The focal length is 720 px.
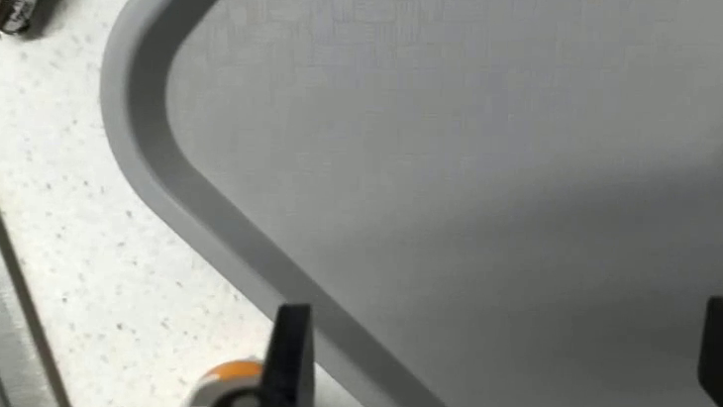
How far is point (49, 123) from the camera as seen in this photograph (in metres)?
0.305

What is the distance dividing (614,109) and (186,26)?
0.164 m

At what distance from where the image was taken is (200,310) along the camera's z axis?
0.318 m

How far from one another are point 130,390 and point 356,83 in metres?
0.178

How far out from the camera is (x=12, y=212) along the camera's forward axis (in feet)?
1.044

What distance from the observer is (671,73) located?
264mm

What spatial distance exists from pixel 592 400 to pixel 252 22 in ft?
0.682

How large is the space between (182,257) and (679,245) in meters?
0.204

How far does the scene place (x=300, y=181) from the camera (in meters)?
0.294

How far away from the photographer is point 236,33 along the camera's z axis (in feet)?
0.925

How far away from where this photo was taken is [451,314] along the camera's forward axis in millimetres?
300

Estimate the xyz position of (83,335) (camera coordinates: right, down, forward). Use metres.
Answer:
(-0.127, 0.061, 0.330)

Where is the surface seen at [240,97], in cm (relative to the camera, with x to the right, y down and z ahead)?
(-4.8, -4.1, 28.8)

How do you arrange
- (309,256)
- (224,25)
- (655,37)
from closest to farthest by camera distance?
(655,37)
(224,25)
(309,256)

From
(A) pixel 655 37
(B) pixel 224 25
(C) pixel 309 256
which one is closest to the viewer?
(A) pixel 655 37

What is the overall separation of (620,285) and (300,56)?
0.508 feet

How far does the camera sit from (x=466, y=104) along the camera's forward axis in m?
0.277

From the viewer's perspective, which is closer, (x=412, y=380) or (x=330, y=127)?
(x=330, y=127)

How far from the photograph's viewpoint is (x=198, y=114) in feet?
0.958

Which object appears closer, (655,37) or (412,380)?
(655,37)

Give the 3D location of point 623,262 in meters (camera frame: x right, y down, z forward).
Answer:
(0.104, 0.024, 0.284)

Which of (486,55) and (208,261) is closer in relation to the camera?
(486,55)

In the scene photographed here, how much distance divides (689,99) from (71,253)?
0.260 meters
